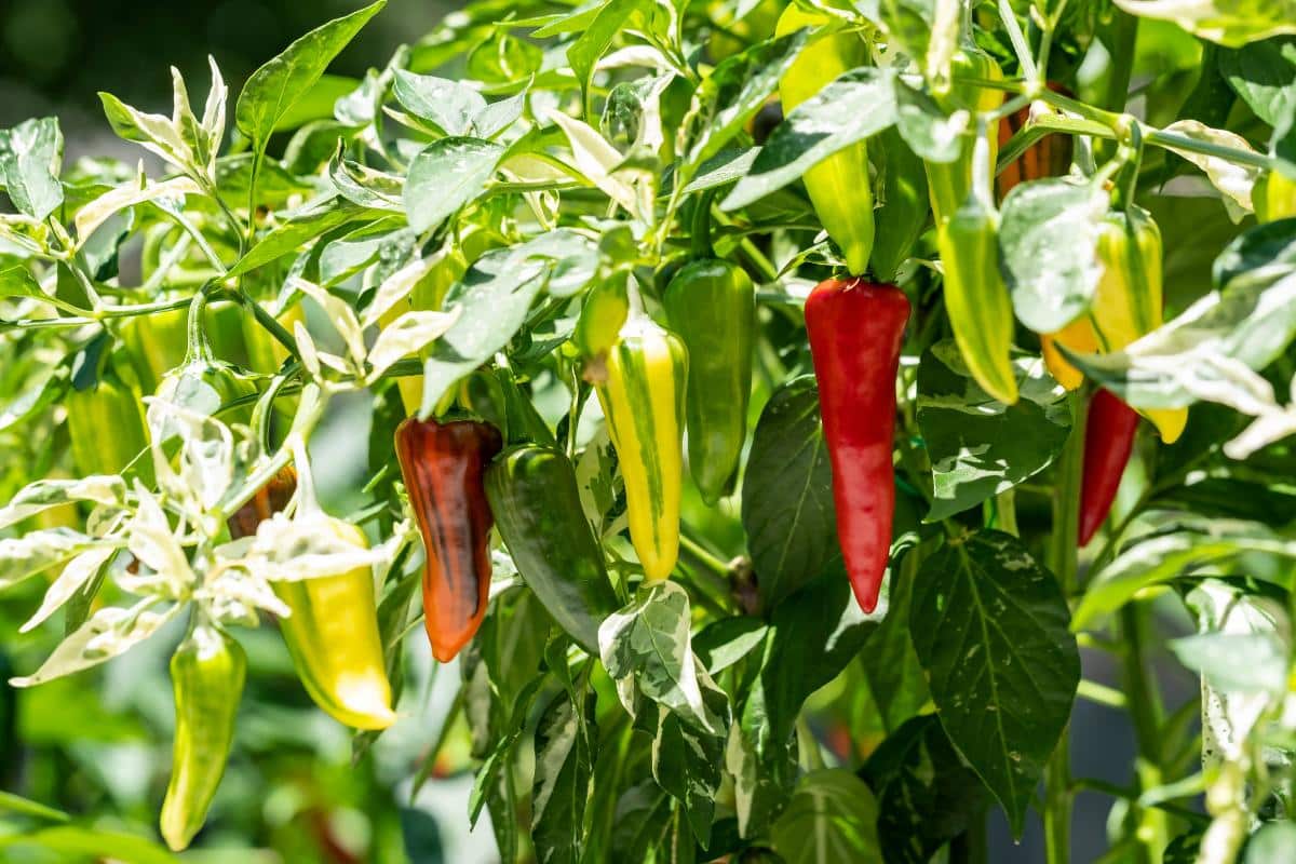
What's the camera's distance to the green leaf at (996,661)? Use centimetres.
57.5 cm.
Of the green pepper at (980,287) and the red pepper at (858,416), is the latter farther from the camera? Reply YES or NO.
YES.
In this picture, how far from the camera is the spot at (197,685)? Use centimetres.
50.0 cm.
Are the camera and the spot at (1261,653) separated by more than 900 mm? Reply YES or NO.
NO.
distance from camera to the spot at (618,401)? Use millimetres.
531 mm.
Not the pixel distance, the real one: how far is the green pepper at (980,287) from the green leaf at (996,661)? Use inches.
6.0 in.
